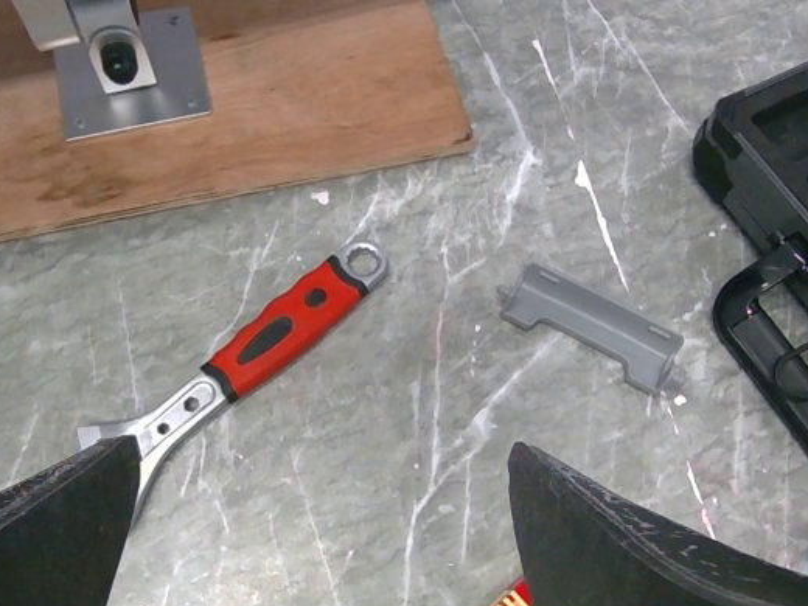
tool tip to the case near (765, 148) along axis:
281 millimeters.
the case near (765, 148) lateral side:
Right.
